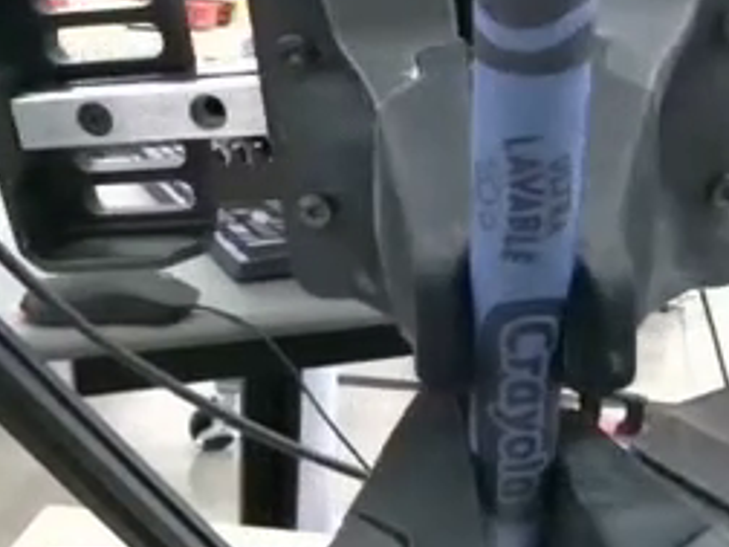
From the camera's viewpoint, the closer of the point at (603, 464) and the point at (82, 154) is the point at (603, 464).
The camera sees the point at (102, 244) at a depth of 18 cm.
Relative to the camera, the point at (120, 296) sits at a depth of 67 cm.
